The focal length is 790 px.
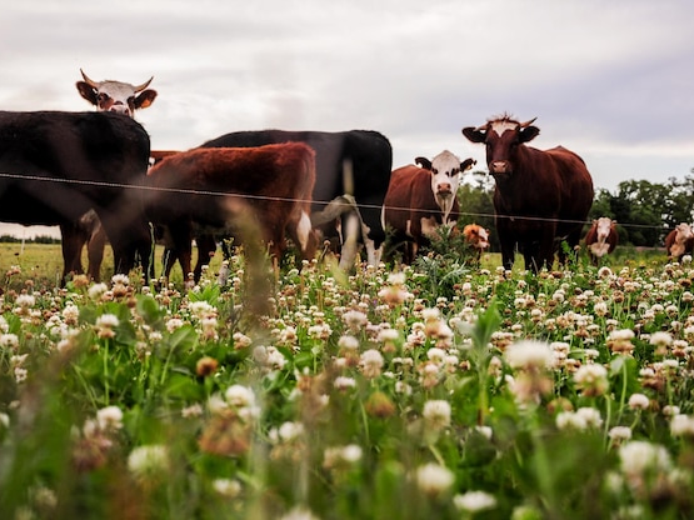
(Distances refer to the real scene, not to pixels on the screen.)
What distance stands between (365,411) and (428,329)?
1.61 ft

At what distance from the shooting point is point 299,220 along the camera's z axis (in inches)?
370

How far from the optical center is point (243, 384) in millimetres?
2488

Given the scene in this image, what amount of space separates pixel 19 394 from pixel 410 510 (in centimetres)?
151

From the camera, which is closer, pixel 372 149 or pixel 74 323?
pixel 74 323

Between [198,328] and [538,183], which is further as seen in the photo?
[538,183]

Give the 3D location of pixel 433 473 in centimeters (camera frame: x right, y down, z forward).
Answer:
(14, 35, 129)

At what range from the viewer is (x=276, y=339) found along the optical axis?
3.80 metres

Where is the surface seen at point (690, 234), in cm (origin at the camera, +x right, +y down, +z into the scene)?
(1092, -81, 2517)

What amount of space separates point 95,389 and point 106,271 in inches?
296

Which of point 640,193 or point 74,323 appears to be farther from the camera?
point 640,193

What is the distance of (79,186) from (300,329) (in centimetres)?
511

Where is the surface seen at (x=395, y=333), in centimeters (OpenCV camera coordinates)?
(16, 24, 256)

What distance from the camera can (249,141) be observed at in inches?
481

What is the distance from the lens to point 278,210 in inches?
350

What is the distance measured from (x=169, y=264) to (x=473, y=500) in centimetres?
1044

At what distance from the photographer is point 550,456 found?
1.29 meters

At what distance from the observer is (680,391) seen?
2847 mm

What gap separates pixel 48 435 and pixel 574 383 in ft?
6.13

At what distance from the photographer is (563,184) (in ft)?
41.8

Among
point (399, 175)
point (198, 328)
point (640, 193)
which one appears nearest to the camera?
point (198, 328)

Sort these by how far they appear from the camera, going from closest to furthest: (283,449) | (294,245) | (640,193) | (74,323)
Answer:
(283,449) < (74,323) < (294,245) < (640,193)

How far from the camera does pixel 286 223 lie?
902 cm
